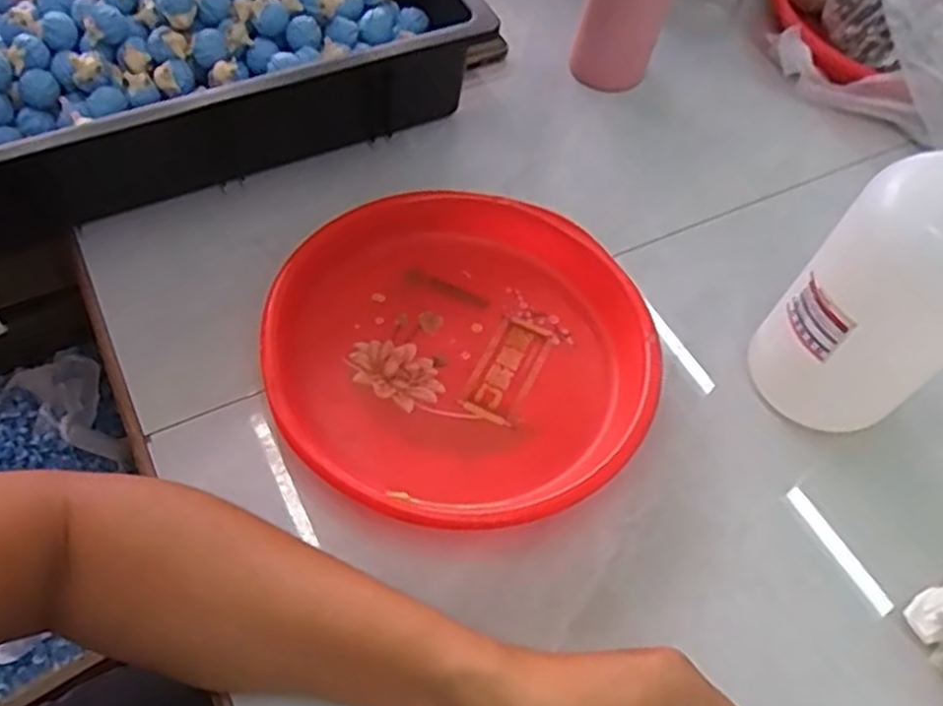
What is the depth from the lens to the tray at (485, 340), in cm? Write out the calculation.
Edges: (258, 360), (661, 360)
Real span across the view ≈ 26.8 cm
Span in pixels = 661 - 258 = 403 px
Focal length ≈ 750 px
Distance = focal length · real span / span in pixels = 750 · 26.8 / 403 = 49.9 cm
